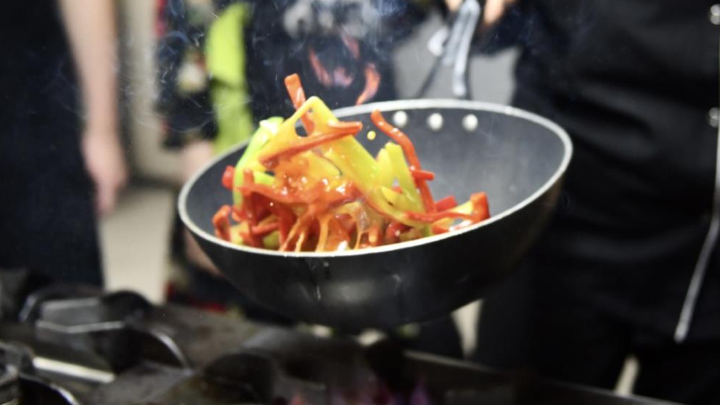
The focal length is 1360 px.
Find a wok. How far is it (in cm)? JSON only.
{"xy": [423, 263], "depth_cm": 95.1}
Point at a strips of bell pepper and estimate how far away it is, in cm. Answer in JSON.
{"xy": [312, 142], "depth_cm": 97.5}
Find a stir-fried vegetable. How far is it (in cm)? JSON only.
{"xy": [332, 186], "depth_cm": 99.2}
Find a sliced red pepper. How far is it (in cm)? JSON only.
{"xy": [407, 154], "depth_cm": 103.2}
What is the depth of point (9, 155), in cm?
138.1
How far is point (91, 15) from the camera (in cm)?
138.9
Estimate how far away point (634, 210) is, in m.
1.38
